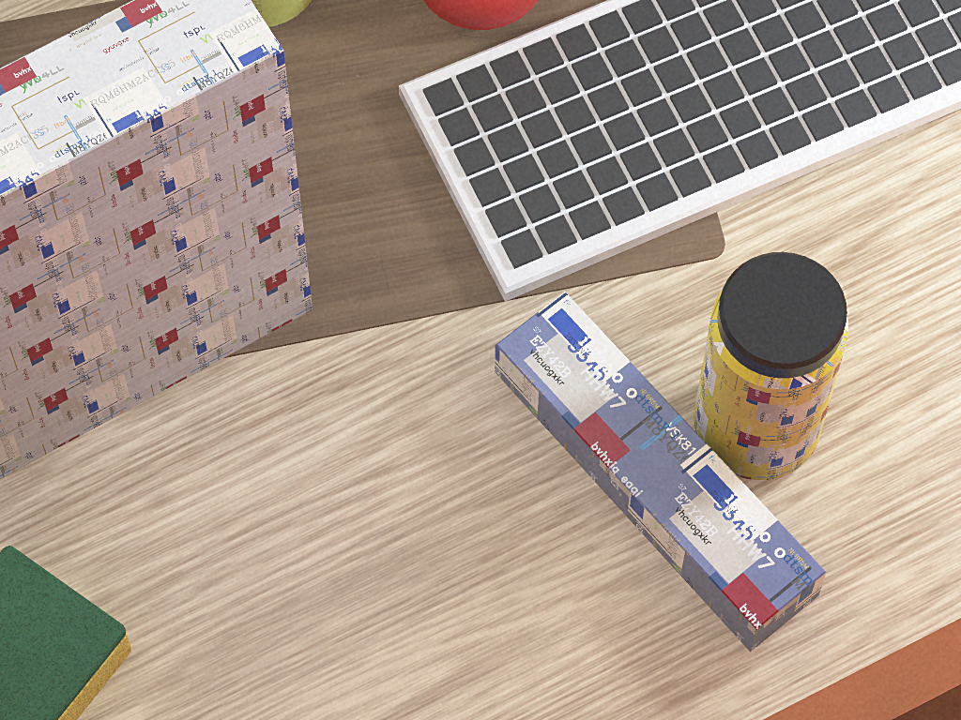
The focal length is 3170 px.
point x=684, y=113 depth (feet) ... 5.3
distance camera to the box seen at x=658, y=472 (feet) ... 5.0
the jar seen at x=770, y=364 depth from viewpoint (feet) ... 4.7
point x=734, y=592 depth (feet) ... 4.9
point x=156, y=390 camera range (feet) ... 5.2
range to point x=869, y=289 (feet) ... 5.3
